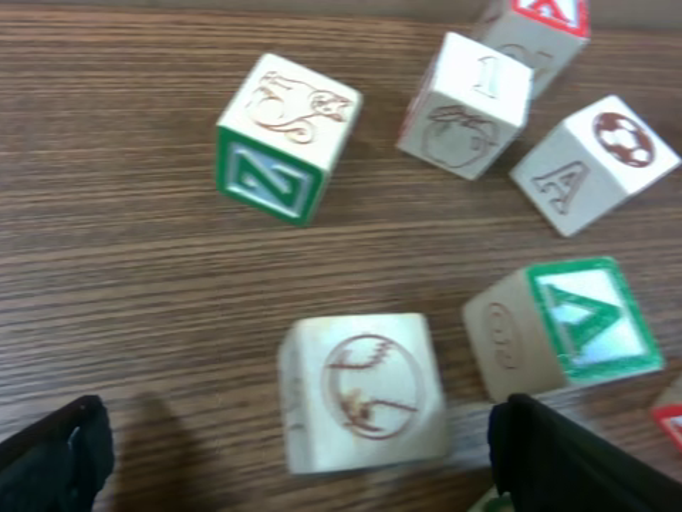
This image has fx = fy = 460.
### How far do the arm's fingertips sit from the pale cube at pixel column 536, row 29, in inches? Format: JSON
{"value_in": 6.2}

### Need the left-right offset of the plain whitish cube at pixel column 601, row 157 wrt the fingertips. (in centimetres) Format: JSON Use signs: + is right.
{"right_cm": 9.0}

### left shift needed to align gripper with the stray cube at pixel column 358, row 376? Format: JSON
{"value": false}

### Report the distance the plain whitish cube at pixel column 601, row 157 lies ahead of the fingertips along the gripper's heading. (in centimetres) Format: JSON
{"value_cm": 6.7}

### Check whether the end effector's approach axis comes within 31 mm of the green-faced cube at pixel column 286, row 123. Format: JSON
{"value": false}

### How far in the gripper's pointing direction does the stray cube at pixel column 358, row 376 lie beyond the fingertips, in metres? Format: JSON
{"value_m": 0.005}

